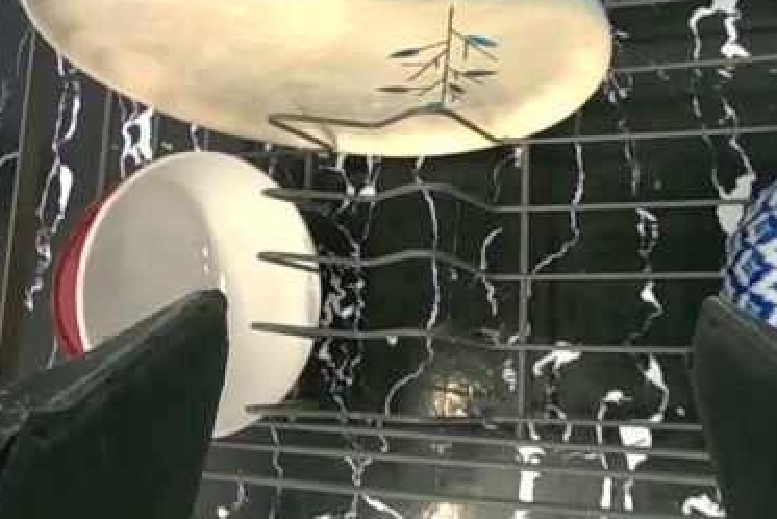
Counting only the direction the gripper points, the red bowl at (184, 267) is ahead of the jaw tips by thirteen centimetres.
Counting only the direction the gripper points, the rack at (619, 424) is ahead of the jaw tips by eight centimetres.
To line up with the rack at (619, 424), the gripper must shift right.
